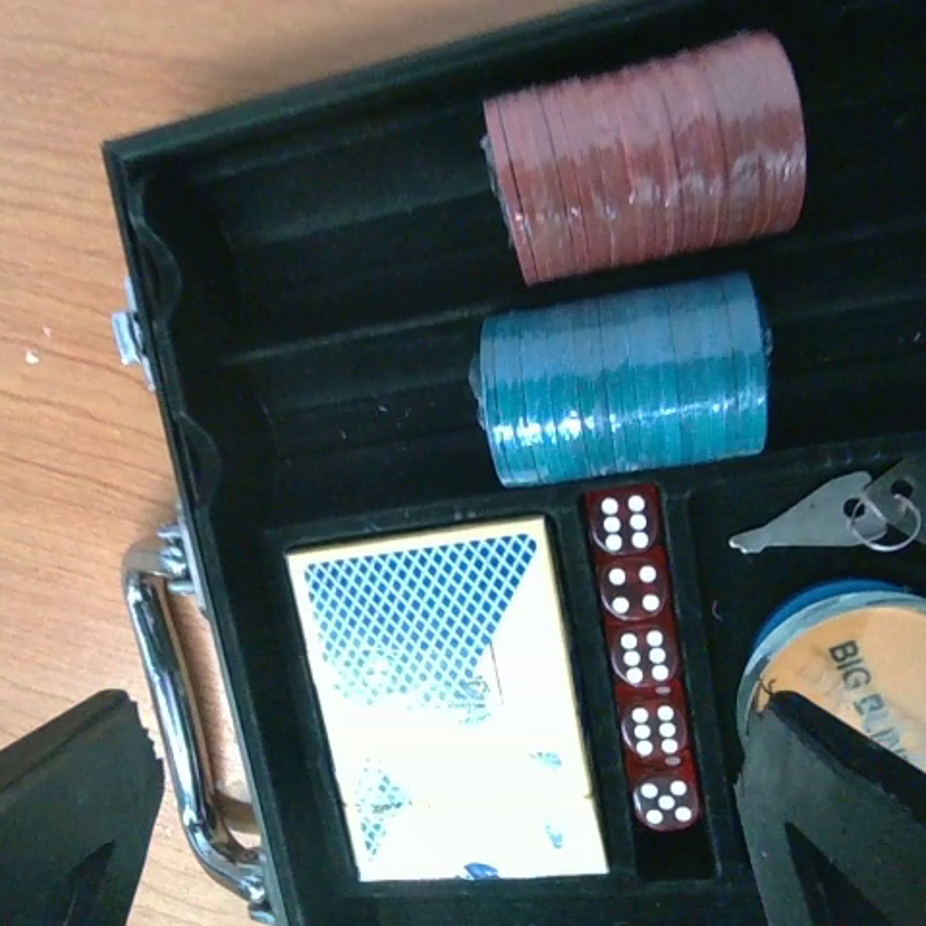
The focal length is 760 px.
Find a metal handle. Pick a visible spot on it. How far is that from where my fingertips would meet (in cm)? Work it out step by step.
Where the fingertips would meet: pixel (445, 729), depth ≈ 9.5 cm
Metal handle: pixel (240, 876), depth ≈ 21.1 cm
Ahead = object depth - fingertip depth = 21.1 - 9.5 = 11.6 cm
Right of the fingertips ≈ -5.7 cm
Down from the fingertips ≈ 8.3 cm
Total distance = √(ahead² + right² + down²) = √(11.6² + (-5.7)² + 8.3²) = 15.4 cm
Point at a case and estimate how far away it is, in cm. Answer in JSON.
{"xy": [323, 261], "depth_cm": 19.0}
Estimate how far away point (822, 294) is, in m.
0.168
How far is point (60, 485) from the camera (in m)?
0.226
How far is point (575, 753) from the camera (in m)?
0.179
